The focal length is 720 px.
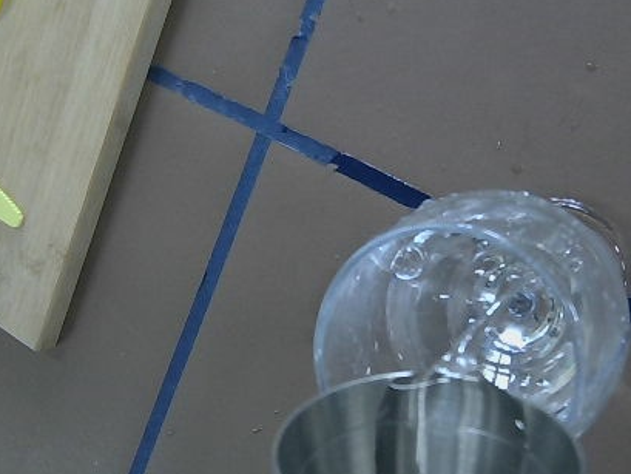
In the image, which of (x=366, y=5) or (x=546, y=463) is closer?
(x=546, y=463)

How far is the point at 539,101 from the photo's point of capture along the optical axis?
0.336m

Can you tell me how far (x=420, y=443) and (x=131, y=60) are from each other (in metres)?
0.301

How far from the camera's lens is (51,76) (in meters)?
0.439

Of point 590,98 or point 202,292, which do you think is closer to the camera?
point 590,98

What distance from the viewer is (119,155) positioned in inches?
17.38

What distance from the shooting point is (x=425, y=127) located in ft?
1.182

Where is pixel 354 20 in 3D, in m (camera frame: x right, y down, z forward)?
(0.020, -0.109, 0.374)

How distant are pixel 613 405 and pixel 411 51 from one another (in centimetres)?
19.8

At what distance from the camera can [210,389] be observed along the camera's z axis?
0.424 metres

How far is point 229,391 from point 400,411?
23.8 centimetres

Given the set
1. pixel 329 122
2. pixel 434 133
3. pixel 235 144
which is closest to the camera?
pixel 434 133

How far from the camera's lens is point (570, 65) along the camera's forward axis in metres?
0.329

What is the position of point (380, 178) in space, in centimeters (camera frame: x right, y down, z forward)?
(3.4, -3.0, 37.2)

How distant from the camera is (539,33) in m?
0.335

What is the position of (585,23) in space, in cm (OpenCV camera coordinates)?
(12.2, -9.6, 32.6)

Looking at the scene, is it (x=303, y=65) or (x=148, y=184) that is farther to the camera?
(x=148, y=184)

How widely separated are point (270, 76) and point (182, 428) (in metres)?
0.214

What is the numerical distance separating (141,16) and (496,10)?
0.633 ft

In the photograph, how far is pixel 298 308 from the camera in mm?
396

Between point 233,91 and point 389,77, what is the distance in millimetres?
91

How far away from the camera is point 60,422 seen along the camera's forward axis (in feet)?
1.562

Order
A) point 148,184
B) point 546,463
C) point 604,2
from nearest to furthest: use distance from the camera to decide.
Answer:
1. point 546,463
2. point 604,2
3. point 148,184
